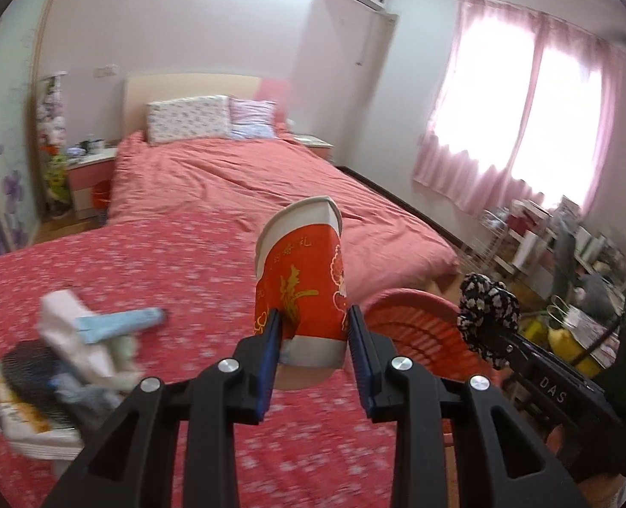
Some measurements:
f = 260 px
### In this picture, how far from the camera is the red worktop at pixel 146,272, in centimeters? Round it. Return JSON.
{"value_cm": 33}

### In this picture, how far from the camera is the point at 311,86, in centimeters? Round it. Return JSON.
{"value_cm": 233}

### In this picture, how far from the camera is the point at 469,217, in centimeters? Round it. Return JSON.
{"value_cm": 215}

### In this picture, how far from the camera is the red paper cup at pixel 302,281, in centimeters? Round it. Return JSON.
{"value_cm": 11}

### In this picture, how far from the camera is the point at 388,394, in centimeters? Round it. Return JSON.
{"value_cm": 7}

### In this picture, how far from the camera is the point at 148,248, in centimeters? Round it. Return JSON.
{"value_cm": 37}

